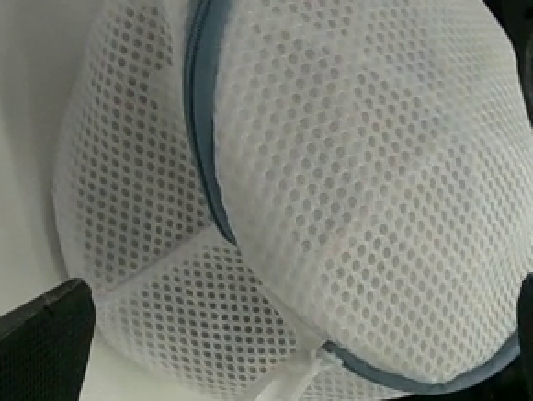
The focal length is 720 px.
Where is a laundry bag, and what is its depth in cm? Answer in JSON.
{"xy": [309, 208], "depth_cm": 18.4}
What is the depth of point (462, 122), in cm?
20.9
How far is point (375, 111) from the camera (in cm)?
19.2
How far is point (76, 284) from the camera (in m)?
0.144
